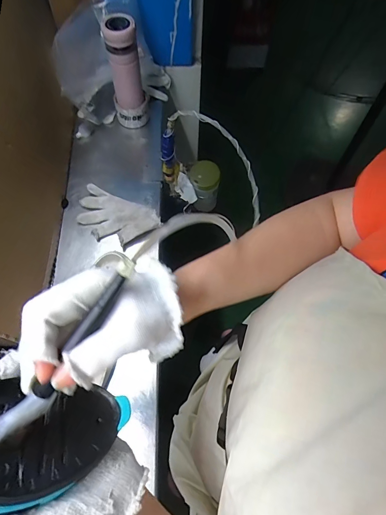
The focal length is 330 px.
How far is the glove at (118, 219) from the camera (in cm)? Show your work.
Endpoints: (79, 200), (152, 230)
Physical size ~ 17.0 cm
Size in pixels = sqrt((152 - 79)**2 + (230 - 200)**2) = 79 px
Depth = focal length * physical size / size in pixels = 330 * 17.0 / 79 = 71.0 cm
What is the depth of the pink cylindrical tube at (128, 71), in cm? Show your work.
Endpoints: (116, 13), (135, 128)
Physical size ~ 26.8 cm
Size in pixels = sqrt((135 - 116)**2 + (128 - 13)**2) = 117 px
Depth = focal length * physical size / size in pixels = 330 * 26.8 / 117 = 75.6 cm
